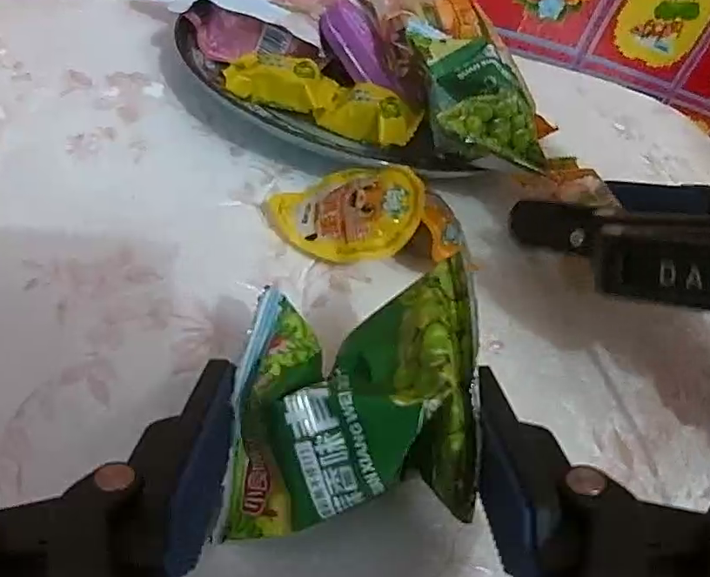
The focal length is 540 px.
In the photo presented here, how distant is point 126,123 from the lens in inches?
7.09

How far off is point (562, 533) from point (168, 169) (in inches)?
6.25

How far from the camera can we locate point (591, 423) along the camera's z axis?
15.7cm

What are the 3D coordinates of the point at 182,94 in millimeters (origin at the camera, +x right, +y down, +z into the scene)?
(-72, -79, 201)

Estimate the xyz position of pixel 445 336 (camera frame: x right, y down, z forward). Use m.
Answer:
(0.018, 0.010, 0.107)

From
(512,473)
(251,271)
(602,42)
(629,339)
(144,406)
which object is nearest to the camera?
(512,473)

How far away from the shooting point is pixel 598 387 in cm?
16.8

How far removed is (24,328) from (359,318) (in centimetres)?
9.5

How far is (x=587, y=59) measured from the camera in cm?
38.5

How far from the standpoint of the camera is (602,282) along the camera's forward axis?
138mm

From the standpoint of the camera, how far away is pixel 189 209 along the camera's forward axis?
0.536ft

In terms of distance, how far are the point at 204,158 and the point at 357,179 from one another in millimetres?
57

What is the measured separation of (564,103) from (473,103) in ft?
0.63

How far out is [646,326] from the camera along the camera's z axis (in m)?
0.20

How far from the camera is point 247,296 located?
0.491ft

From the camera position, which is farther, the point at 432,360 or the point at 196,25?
the point at 196,25

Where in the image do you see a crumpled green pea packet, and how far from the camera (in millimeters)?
[367,418], 100 millimeters

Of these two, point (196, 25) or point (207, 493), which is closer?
point (207, 493)
